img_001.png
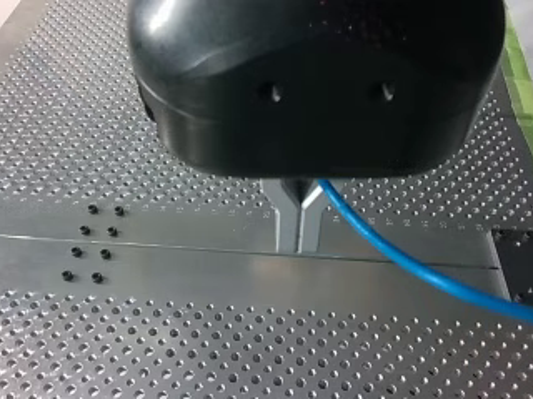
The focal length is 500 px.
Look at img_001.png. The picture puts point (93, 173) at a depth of 61.4 cm.
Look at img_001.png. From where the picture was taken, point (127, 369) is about 44.8 cm away.
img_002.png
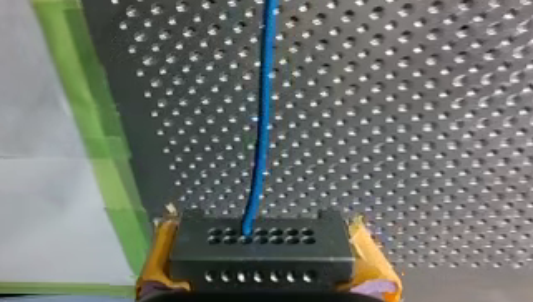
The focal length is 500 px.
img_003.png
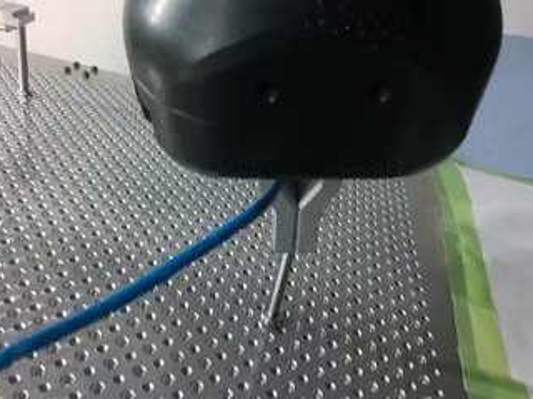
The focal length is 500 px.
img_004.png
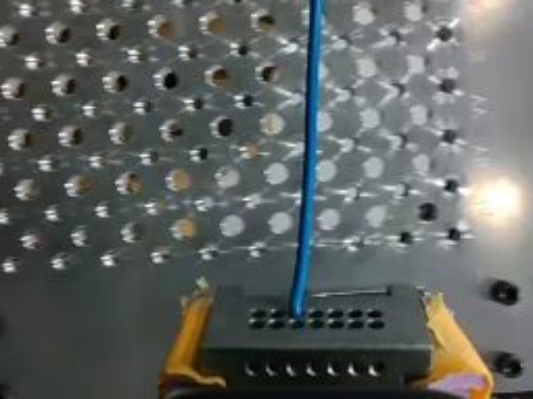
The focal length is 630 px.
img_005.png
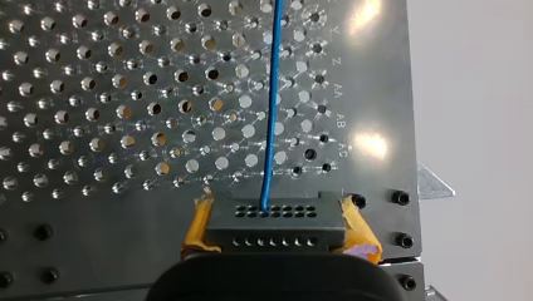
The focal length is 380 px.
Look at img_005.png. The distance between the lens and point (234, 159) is 25.4 cm.
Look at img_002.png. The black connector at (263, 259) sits 10.9 cm from the camera.
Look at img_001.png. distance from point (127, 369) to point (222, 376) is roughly 8.5 cm
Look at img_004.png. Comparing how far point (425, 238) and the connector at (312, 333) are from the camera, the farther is point (425, 238).
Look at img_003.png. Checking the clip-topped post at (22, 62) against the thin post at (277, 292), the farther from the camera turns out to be the clip-topped post.
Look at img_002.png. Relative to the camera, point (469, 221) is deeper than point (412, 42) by 9.7 cm.
